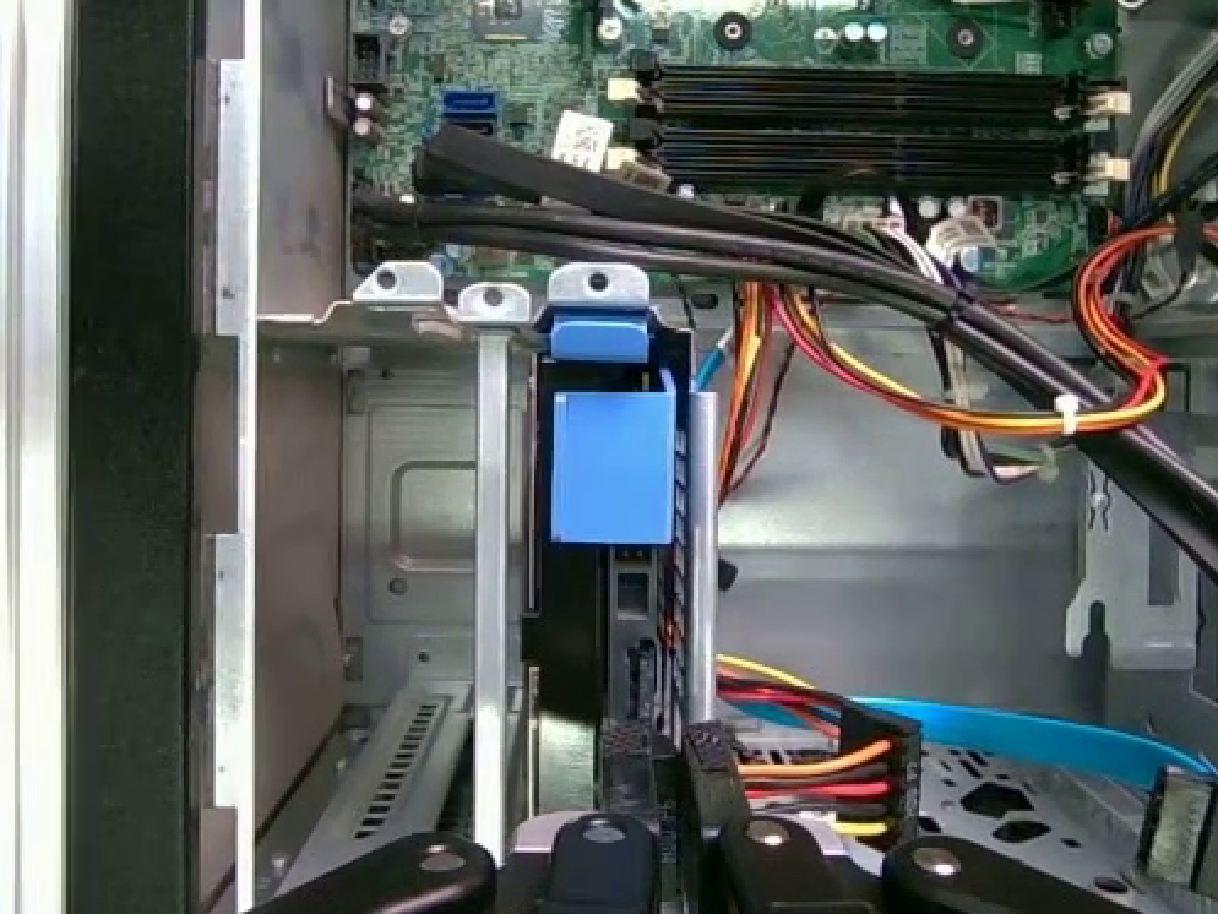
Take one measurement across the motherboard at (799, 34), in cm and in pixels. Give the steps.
Actual span ≈ 24.3 cm
Edges: (353, 30), (1115, 37)
Span in the image = √((1115 − 353)² + (37 − 30)²) = 762 px
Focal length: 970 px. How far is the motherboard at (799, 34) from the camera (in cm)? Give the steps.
Distance = focal length × actual span ÷ span in the image = 970 × 24.3 ÷ 762 = 30.9 cm
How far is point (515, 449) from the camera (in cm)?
17.2
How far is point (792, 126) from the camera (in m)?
0.304
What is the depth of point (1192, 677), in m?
0.272
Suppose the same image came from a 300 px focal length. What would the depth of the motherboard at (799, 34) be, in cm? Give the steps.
Distance = focal length × actual span ÷ span in the image = 300 × 24.3 ÷ 762 = 9.6 cm
